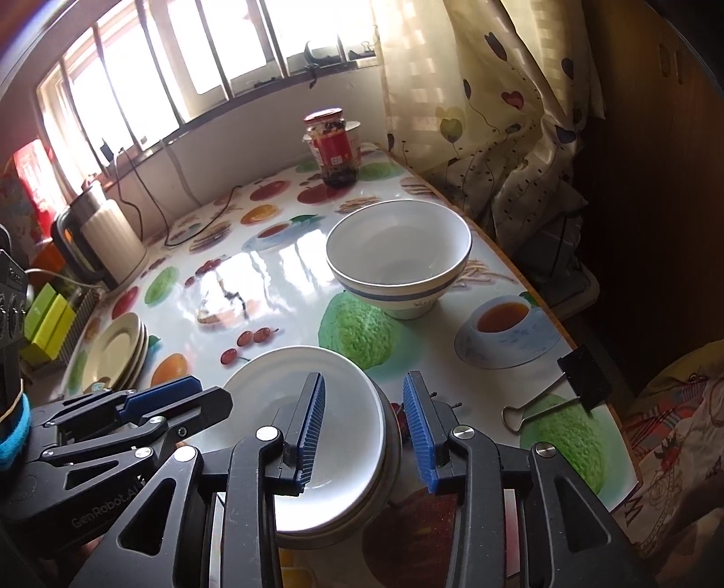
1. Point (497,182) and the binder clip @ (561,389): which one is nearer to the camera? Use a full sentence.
The nearer to the camera, of point (497,182) and the binder clip @ (561,389), is the binder clip @ (561,389).
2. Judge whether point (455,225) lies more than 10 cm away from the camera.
Yes.
